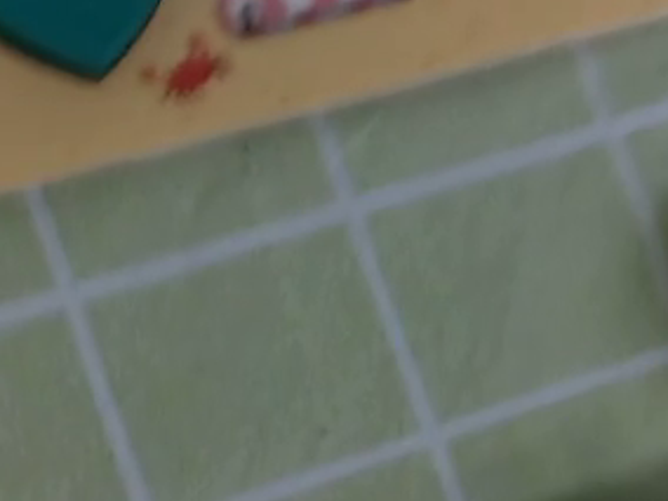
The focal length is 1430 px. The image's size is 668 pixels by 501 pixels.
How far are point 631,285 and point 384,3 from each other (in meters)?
0.062

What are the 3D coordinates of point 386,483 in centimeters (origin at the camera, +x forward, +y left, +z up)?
(22.4, -0.8, -3.7)

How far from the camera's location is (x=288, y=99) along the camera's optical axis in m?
0.229

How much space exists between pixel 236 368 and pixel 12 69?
5.8cm

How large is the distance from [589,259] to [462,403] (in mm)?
33

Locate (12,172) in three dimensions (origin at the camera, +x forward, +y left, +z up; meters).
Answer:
(0.222, 0.049, 0.012)

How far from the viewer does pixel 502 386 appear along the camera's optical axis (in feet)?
0.758

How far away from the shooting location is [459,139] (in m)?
0.240

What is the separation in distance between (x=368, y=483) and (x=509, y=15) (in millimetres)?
80

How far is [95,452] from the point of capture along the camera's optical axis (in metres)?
0.218

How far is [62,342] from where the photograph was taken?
22.1cm

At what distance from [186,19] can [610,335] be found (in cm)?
8.6

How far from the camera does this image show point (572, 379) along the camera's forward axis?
234 mm

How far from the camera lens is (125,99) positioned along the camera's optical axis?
0.225 m

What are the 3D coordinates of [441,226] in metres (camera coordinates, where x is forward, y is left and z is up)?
(0.236, -0.018, 0.004)

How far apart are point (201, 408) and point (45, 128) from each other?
0.163 feet

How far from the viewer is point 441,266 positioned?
234 mm

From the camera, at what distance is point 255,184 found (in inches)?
9.11
